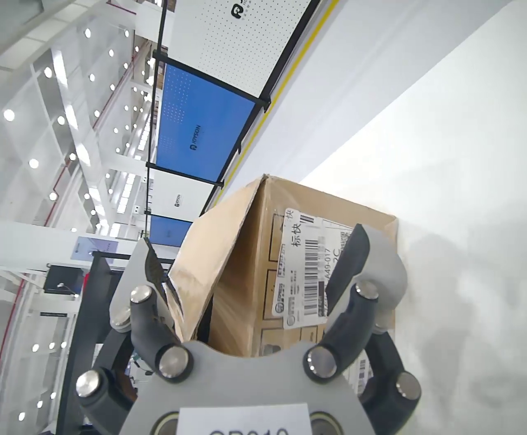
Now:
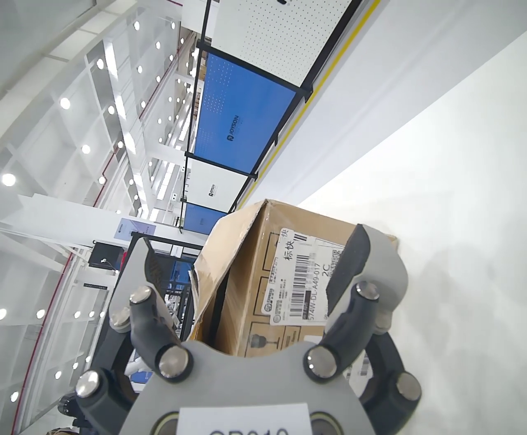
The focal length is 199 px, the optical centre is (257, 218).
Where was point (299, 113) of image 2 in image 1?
[259, 122]
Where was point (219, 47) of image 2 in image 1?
[176, 58]
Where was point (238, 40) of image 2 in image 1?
[195, 51]
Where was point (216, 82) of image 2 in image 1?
[175, 92]
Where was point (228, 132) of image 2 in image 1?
[191, 142]
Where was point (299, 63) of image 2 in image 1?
[256, 75]
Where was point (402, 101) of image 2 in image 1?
[349, 111]
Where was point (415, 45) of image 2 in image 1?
[357, 60]
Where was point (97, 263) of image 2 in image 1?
[54, 288]
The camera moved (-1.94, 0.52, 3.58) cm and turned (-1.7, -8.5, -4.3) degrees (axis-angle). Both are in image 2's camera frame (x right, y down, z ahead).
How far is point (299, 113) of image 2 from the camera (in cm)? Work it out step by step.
In image 1: (259, 122)
Lens distortion: small
Corrected for the turn = (259, 122) rotated by (1.7, 8.5, 4.3) degrees = (297, 115)
Parallax in x = 297 − 299 = -2 px, too small to triangulate
Depth ≈ 221.0 cm
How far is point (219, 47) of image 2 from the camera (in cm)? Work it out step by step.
In image 1: (176, 58)
Lens distortion: too large to triangulate
Depth ≈ 173.2 cm
